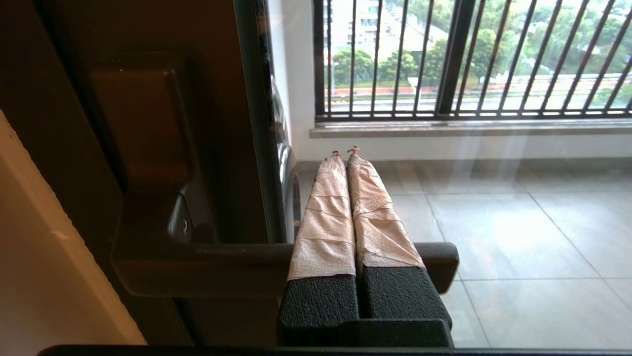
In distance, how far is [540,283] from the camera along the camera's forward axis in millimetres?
1450

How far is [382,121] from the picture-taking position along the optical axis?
221.0 centimetres

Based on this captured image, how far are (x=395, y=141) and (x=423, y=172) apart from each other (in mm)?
277

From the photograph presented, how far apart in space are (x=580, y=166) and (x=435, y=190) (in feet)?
3.239

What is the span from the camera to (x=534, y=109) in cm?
212.6

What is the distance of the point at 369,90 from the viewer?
7.182 feet

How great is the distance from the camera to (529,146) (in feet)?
6.780

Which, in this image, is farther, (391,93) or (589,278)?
(391,93)

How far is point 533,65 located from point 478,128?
0.512m

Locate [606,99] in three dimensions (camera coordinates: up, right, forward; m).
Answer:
(0.533, 1.875, 2.079)

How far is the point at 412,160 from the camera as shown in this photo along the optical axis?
2214mm

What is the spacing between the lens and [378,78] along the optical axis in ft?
7.018

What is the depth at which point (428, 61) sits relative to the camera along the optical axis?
204.8cm

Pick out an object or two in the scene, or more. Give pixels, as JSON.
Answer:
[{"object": "dark bar handle", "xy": [198, 267]}]

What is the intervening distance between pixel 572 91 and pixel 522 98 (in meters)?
0.299

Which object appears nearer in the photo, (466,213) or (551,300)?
(551,300)

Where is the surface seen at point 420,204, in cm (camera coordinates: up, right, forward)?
(-13.3, 61.4, 190.1)

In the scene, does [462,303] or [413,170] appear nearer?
[462,303]
